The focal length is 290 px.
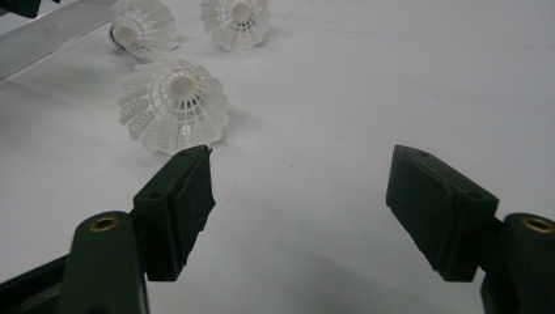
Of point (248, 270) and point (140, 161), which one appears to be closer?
point (248, 270)

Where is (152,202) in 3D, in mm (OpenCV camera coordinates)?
(-28, 10, 64)

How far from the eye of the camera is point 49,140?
0.220m

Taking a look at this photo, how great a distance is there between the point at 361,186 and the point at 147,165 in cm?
13.5

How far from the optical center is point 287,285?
123mm

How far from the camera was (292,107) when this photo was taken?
20.6 centimetres

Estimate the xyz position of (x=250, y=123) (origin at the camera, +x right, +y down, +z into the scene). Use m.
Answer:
(-0.019, -0.023, 0.201)

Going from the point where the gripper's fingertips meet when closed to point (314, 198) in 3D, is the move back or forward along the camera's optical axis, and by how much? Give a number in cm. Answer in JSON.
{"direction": "forward", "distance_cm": 3.9}

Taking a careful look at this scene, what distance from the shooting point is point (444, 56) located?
227 mm

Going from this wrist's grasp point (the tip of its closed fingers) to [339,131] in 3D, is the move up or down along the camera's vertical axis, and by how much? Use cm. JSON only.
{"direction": "up", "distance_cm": 2.3}

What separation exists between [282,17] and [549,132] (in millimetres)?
261

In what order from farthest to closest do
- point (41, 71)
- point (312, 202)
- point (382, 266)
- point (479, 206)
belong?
point (41, 71), point (312, 202), point (382, 266), point (479, 206)

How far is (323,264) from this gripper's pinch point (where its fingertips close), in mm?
46

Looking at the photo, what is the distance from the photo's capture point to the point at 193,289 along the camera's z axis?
0.127m

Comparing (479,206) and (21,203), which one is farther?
(21,203)

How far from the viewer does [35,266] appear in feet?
0.469

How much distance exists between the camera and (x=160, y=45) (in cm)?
30.0

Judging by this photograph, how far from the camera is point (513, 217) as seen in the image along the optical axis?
66mm

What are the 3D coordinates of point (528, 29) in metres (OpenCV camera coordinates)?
(0.212, -0.108, 0.239)

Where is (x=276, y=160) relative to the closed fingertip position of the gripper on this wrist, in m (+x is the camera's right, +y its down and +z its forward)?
(-0.009, -0.004, 0.061)

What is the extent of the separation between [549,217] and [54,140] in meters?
0.313

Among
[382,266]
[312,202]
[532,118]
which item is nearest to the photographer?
[382,266]

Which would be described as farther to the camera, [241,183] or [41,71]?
[41,71]

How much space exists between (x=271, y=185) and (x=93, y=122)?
166 mm

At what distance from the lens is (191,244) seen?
0.255 feet

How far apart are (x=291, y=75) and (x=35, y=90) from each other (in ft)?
0.833

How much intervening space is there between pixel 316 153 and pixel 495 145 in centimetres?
10.1
